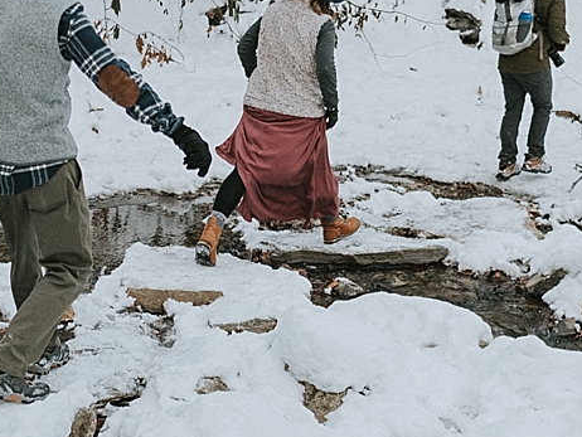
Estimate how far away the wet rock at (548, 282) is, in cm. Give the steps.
Endpoints: (528, 295), (562, 269)
Physical size ≈ 26.2 cm
Size in the image = √((562 - 528)² + (295 - 269)²) = 43 px
Focal length ≈ 870 px
Distance = focal length × physical size / size in the image = 870 × 26.2 / 43 = 530.1 cm
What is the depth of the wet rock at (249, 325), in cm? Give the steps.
Endpoints: (213, 325), (276, 325)
Physical size ≈ 31.2 cm
Size in the image = 276 - 213 = 63 px
Distance = focal length × physical size / size in the image = 870 × 31.2 / 63 = 430.9 cm
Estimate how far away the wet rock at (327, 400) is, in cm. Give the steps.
Endpoints: (302, 391), (347, 391)
Physical size ≈ 19.0 cm
Size in the image = 347 - 302 = 45 px
Distance = focal length × physical size / size in the image = 870 × 19.0 / 45 = 367.3 cm
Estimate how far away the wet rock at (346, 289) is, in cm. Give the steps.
Endpoints: (328, 282), (362, 295)
Physical size ≈ 21.6 cm
Size in the image = √((362 - 328)² + (295 - 282)²) = 36 px
Distance = focal length × physical size / size in the image = 870 × 21.6 / 36 = 522.0 cm
